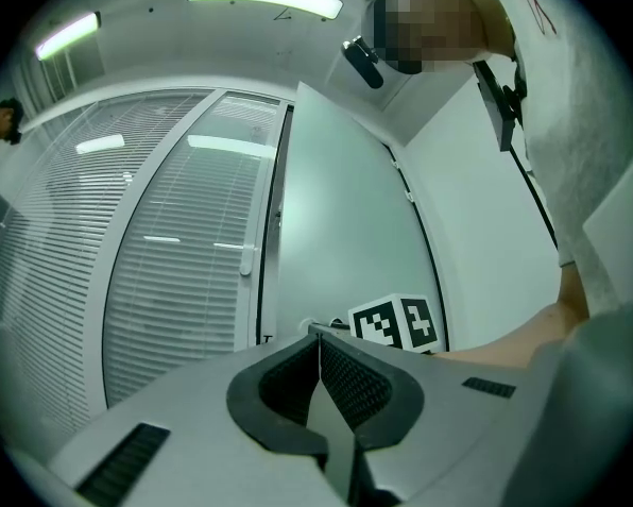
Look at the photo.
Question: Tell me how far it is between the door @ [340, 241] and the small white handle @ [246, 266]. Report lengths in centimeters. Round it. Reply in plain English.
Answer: The distance separating the door @ [340, 241] and the small white handle @ [246, 266] is roughly 32 cm.

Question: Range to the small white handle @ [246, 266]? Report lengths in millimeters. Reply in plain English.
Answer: The small white handle @ [246, 266] lies at roughly 410 mm from the camera.

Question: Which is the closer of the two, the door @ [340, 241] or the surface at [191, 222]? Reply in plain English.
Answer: Comparing the door @ [340, 241] with the surface at [191, 222], the nearer to the camera is the surface at [191, 222].

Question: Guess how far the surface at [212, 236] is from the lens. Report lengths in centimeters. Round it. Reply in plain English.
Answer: The range from the camera to the surface at [212, 236] is 41 cm.

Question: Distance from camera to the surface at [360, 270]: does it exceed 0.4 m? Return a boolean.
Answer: true

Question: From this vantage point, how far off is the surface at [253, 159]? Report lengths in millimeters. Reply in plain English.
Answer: The camera is separated from the surface at [253, 159] by 553 mm.

